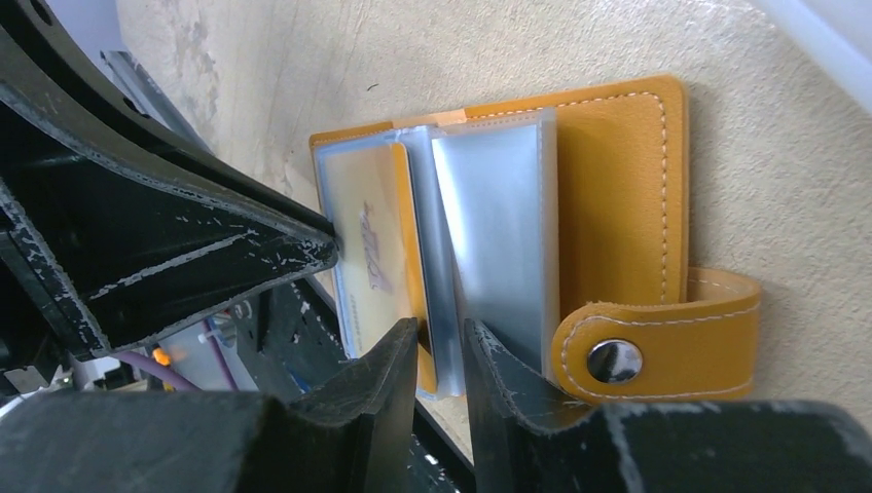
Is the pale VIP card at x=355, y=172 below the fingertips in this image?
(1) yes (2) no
2
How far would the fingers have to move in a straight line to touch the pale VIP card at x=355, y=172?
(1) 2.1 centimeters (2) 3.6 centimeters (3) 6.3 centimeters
3
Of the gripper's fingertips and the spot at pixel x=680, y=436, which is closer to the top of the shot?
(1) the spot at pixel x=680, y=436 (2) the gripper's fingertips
2
